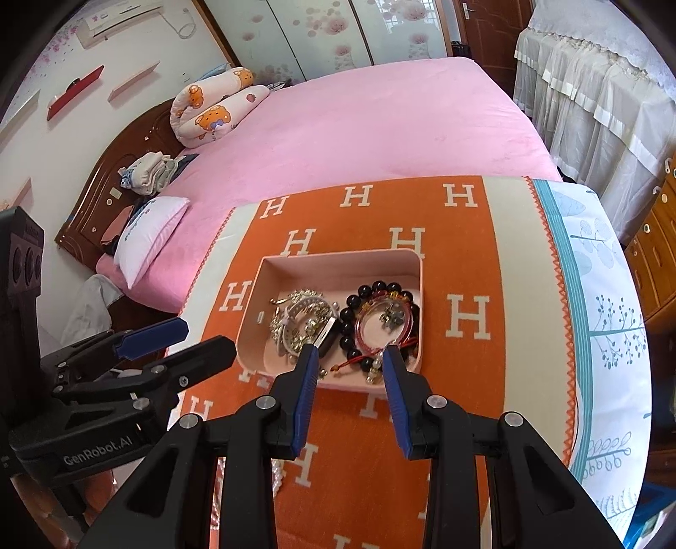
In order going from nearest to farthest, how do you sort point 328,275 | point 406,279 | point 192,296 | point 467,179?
1. point 406,279
2. point 328,275
3. point 467,179
4. point 192,296

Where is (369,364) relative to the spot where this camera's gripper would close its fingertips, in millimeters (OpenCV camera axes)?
(18, 32, 100)

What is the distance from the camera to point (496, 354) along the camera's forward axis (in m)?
0.21

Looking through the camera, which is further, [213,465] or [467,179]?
[467,179]

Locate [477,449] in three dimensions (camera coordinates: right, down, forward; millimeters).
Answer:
(42, 52, 65)

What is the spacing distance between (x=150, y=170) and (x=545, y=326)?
1.75 m

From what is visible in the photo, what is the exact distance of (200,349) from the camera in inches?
4.46

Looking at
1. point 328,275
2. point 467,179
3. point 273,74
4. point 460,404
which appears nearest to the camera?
point 460,404

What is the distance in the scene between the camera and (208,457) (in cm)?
6.0

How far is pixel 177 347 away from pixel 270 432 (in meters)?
0.36

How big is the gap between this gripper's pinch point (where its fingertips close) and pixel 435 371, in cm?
12.6

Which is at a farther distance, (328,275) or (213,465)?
(328,275)

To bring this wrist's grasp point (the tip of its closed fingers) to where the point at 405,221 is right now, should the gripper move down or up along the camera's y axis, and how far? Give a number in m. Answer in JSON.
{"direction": "up", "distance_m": 0.122}

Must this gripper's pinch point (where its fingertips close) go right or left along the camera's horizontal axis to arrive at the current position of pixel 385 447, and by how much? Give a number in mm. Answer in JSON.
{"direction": "right", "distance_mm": 31}

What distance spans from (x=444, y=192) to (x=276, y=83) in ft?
8.34

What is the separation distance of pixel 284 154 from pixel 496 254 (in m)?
0.80

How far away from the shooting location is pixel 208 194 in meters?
0.85

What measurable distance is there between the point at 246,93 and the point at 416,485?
2109mm

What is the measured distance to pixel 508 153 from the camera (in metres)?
0.51

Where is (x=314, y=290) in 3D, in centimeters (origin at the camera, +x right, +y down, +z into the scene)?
(-3.9, 0.1, 29.9)

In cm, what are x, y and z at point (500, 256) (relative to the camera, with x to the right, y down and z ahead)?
(16.9, -3.6, 25.3)

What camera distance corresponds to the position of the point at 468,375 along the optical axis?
0.21 m

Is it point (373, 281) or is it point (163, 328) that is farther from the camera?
point (373, 281)

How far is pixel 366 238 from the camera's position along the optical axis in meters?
0.32

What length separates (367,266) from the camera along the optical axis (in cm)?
26.5

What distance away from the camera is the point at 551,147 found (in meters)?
1.00

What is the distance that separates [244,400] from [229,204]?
2.254ft
